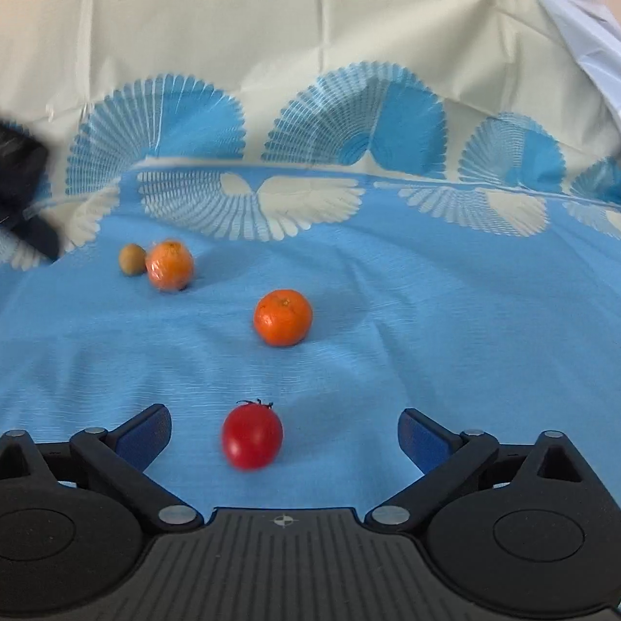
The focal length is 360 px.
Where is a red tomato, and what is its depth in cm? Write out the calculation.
Location: (252, 431)
Opposite edges: (221, 437), (282, 431)
Size in the image = sqrt((282 - 221)^2 + (437 - 431)^2) = 61 px
Actual size ≈ 2.9 cm
Depth = focal length * actual size / size in the image = 360 * 2.9 / 61 = 17.1 cm
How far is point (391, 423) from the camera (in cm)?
18.1
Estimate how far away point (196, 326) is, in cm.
24.5
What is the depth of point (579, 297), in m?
0.269
